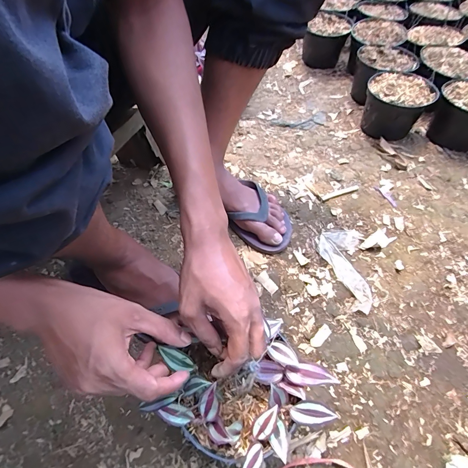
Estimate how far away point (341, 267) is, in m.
0.522
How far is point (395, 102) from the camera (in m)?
0.659
